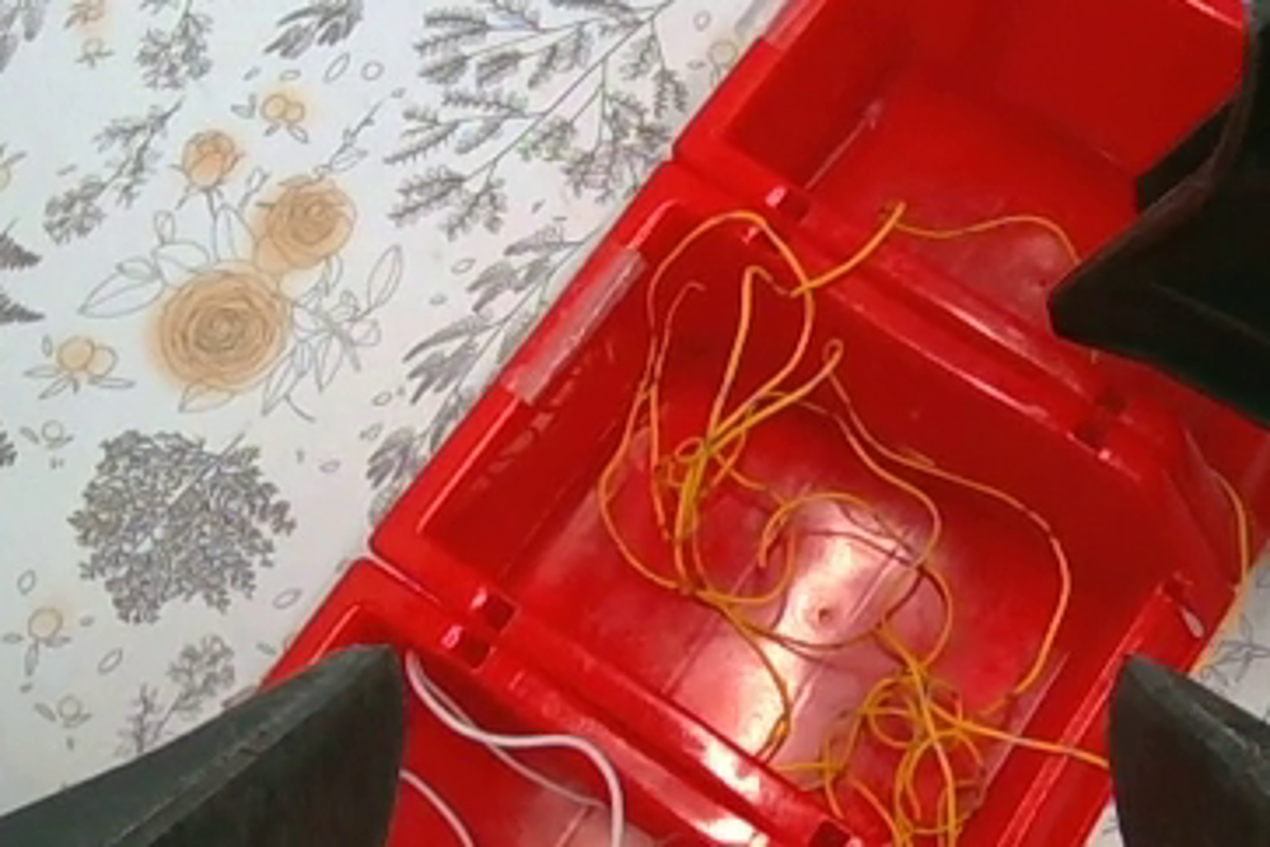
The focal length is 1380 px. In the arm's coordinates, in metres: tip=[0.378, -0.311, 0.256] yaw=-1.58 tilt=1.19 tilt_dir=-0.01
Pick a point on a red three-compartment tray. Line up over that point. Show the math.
Red three-compartment tray: pixel (984, 57)
Going straight down, the gripper lands at: (747, 823)
Error right in the image ≈ 0.069 m
Error up in the image ≈ 0.233 m
Image right, in the arm's axes = (cos(yaw), sin(yaw)) = (cos(-1.58), sin(-1.58)) = (-0.009, -1.000)
Image up, in the arm's axes = (-sin(yaw), cos(yaw)) = (1.000, -0.009)
Move = error right × image right + error up × image up = 0.069 × (-0.009, -1.000) + 0.233 × (1.000, -0.009) = (0.232, -0.071) m
New position = tip + move = (0.378, -0.311) + (0.232, -0.071) = (0.610, -0.382) m
Length of the move = √(0.232² + (-0.071)²) = 0.243 m
Lined up before the move (within 0.02 m)? 0.243 ≥ 0.02, so no
